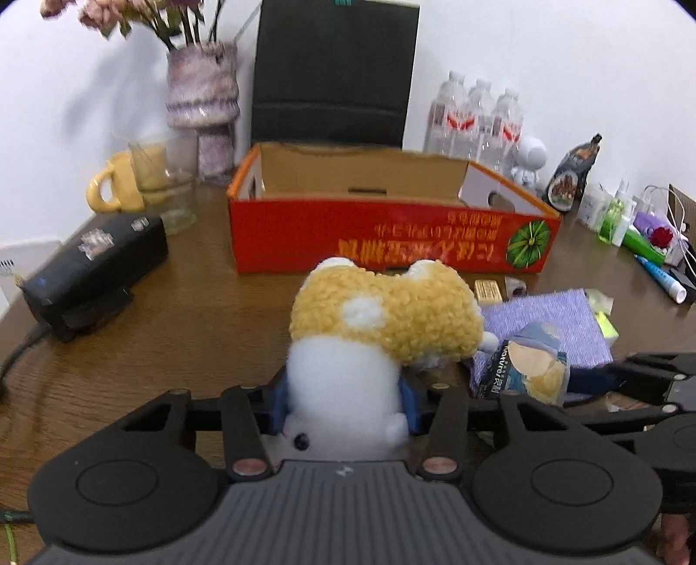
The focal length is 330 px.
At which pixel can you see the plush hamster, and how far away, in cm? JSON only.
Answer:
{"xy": [383, 321], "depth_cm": 13.5}

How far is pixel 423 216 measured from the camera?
0.264 m

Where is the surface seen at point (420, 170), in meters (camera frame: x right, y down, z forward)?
(0.114, -0.188, 0.466)

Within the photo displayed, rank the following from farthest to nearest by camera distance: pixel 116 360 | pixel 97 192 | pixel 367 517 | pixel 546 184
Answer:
pixel 546 184 > pixel 97 192 > pixel 116 360 > pixel 367 517

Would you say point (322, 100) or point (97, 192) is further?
point (322, 100)

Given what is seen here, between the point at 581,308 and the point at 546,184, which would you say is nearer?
the point at 581,308

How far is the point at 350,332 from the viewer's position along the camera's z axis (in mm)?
133

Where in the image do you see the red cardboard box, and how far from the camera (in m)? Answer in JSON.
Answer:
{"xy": [391, 234], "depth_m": 0.272}

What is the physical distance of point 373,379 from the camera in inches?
4.88

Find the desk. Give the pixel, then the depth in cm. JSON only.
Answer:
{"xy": [182, 313], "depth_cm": 23.0}

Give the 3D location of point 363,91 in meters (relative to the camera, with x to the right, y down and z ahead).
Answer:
(0.028, -0.326, 0.453)

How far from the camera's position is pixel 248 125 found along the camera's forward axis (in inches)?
21.32

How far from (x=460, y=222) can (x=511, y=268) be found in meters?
0.095

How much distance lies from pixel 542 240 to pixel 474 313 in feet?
0.710

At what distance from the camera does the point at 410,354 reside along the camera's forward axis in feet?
0.464

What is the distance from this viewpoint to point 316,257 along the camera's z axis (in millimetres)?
276

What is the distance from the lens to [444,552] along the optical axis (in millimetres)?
36

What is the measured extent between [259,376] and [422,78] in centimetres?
63.0

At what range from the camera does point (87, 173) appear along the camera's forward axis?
1.772 feet

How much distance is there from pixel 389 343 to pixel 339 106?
462mm
